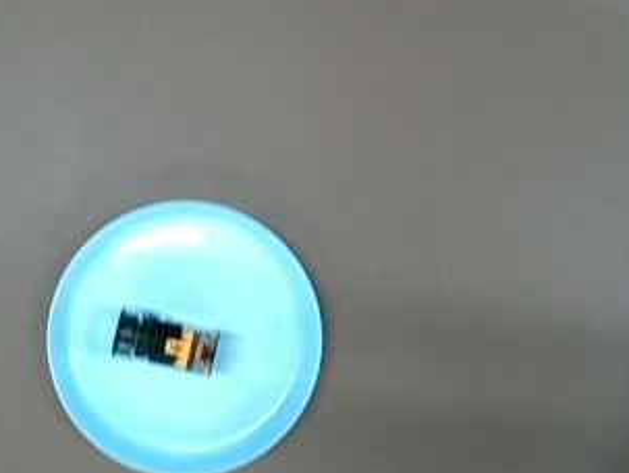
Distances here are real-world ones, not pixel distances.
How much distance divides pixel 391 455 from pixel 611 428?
0.507 feet

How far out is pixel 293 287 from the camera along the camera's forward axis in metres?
0.552

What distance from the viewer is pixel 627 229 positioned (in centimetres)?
57.8

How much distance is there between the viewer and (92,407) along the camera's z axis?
0.545 metres

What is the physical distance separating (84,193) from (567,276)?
0.343 metres

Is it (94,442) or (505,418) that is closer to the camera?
(94,442)

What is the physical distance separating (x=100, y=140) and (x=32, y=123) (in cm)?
5.0

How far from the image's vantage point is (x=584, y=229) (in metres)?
0.576

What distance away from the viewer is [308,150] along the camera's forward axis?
56.5 cm

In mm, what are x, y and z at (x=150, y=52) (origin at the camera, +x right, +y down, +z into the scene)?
(-116, -130, 559)

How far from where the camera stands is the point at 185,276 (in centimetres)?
55.3

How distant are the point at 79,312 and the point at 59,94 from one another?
0.154 metres

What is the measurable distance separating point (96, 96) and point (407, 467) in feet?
1.111

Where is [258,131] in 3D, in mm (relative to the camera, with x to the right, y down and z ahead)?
(-40, -74, 563)

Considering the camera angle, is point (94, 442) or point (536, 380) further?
point (536, 380)

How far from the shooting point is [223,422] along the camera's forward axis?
0.553 meters

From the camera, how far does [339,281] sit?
565mm

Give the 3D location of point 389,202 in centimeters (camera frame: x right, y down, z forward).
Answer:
(5.1, -2.4, 56.8)

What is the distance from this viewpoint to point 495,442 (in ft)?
1.869

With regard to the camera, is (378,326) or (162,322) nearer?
(162,322)

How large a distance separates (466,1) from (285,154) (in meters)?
0.168
